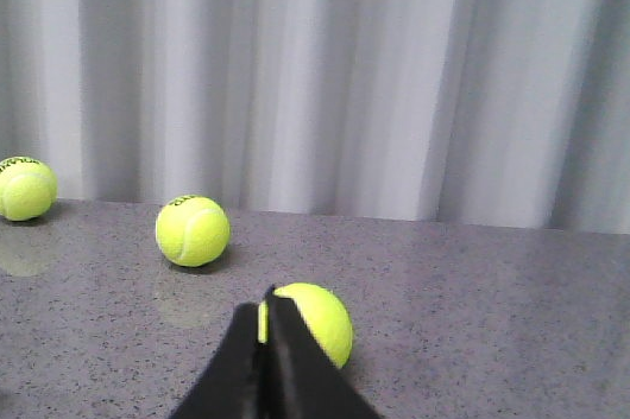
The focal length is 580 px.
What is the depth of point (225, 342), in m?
0.095
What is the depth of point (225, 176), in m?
0.712
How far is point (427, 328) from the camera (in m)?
0.477
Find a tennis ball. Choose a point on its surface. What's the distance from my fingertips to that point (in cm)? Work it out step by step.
Where the fingertips would meet: at (270, 343), depth ≈ 11.7 cm
Tennis ball: at (191, 223), depth ≈ 51.6 cm
Forward = object depth − fingertip depth = 51.6 − 11.7 = 39.9 cm
Right of the fingertips ≈ -5.9 cm
Down from the fingertips ≈ 0.4 cm
Distance = √(forward² + right² + down²) = √(39.9² + (-5.9)² + 0.4²) = 40.3 cm
